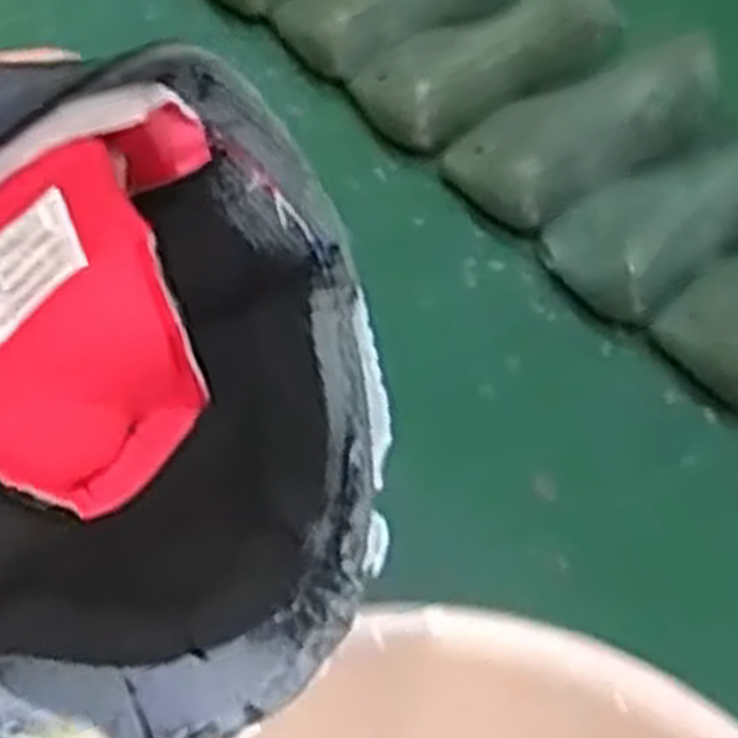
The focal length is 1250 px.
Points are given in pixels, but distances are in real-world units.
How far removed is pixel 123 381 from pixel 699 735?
0.24 meters

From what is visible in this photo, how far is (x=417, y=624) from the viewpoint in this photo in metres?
0.44

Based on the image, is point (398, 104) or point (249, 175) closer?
point (249, 175)

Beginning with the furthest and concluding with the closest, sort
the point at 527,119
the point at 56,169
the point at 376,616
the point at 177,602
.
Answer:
the point at 527,119
the point at 376,616
the point at 177,602
the point at 56,169

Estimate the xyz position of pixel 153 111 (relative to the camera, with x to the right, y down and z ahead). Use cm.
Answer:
(-5.1, -6.1, 28.9)

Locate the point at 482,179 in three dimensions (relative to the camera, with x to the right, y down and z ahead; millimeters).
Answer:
(69, -116, 763)

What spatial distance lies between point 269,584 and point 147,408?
0.06 metres

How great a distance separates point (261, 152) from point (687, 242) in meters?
0.47

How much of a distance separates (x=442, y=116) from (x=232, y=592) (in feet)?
1.72

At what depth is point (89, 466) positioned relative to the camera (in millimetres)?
308

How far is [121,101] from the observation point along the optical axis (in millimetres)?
283

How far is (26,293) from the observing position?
285mm

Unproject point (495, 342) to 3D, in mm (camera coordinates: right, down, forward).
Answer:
(71, -15, 719)

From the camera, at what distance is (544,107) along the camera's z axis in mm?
798

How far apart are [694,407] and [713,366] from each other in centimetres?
2.6

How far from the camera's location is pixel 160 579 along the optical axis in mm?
326

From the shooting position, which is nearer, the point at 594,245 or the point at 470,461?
the point at 470,461

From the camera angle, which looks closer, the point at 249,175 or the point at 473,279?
the point at 249,175

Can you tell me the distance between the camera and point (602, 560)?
638 mm

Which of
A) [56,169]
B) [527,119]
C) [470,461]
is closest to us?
[56,169]

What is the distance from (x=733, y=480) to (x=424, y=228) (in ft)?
0.75

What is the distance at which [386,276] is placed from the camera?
28.71 inches

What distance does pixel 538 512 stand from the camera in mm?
650
